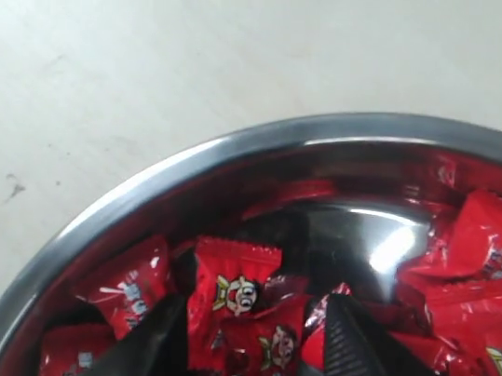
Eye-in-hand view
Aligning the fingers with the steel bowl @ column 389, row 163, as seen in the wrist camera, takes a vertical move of 0.038 meters up.
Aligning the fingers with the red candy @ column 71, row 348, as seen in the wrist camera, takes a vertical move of 0.016 meters down.
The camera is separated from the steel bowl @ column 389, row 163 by 0.127 meters.
